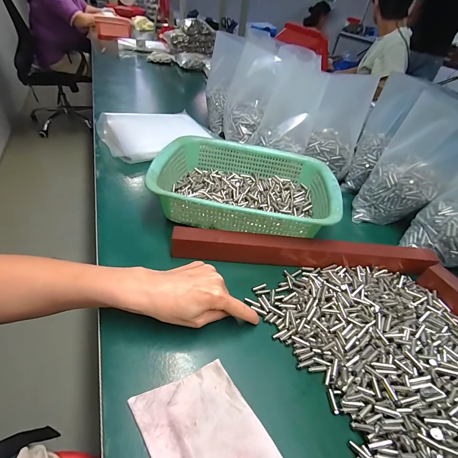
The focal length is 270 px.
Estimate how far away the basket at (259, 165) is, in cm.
46.8
